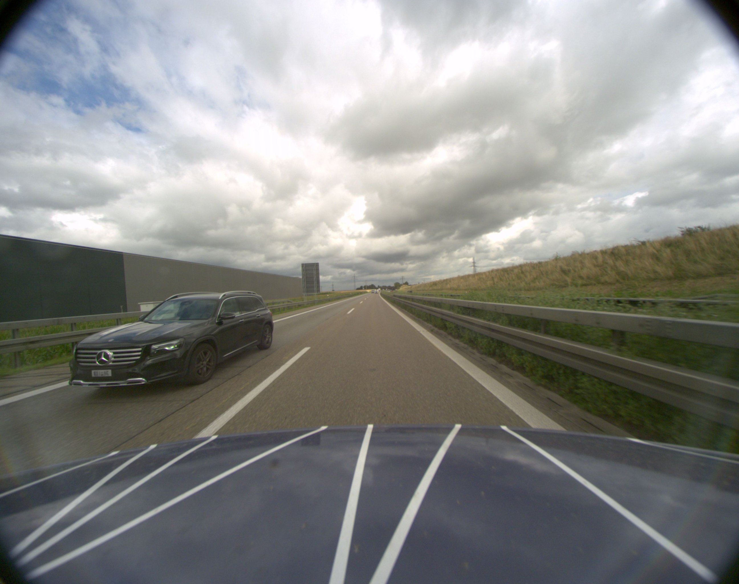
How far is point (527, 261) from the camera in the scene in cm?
5024

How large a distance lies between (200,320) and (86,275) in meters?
68.8

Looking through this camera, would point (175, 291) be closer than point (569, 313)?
No

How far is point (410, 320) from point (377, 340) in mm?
5333

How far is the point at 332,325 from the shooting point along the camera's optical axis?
13062 millimetres

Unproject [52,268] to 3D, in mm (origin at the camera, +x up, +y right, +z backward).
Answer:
(4644, -56711, -46180)

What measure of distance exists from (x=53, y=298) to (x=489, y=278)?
271ft

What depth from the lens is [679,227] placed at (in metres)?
24.9

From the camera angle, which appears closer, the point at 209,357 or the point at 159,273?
the point at 209,357

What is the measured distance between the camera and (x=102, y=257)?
54.7m

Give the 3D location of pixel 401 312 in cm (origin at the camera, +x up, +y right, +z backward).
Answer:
(-130, 222, -1877)

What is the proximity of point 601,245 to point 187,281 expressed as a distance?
96.2 metres

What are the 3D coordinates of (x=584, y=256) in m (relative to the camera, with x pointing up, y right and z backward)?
(4.92, 27.65, -33.52)

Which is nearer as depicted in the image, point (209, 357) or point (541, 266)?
point (209, 357)

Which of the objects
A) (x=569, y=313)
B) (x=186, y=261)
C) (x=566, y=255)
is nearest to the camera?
(x=569, y=313)

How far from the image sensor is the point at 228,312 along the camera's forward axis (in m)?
6.33

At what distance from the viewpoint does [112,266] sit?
56483 millimetres

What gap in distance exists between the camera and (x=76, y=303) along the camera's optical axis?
4950 centimetres

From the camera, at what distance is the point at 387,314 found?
1802 centimetres

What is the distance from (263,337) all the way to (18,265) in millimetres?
64182

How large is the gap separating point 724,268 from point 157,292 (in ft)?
309

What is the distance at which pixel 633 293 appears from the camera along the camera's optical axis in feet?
70.9

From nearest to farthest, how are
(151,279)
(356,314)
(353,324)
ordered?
1. (353,324)
2. (356,314)
3. (151,279)
